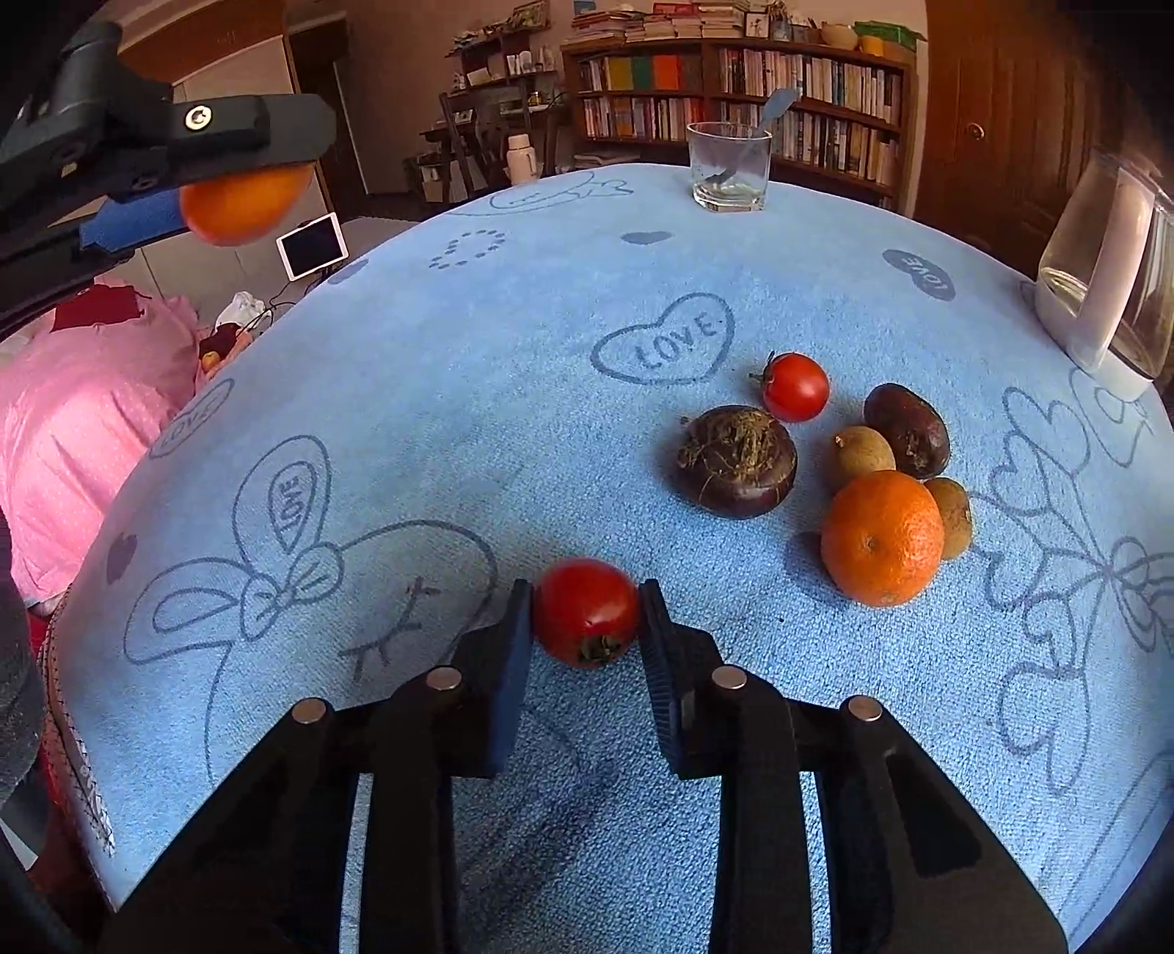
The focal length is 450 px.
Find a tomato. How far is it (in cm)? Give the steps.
Location: (585, 601)
Edges: (585, 558), (585, 668)
Size in the image = 668 - 558 = 110 px
True size: about 2.8 cm
Distance = focal length * true size / size in the image = 450 * 2.8 / 110 = 11.5 cm
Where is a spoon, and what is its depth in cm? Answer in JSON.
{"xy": [772, 114], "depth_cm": 23.4}
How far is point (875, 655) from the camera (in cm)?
10.5
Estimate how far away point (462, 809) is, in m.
0.093
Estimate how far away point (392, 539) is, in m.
0.152
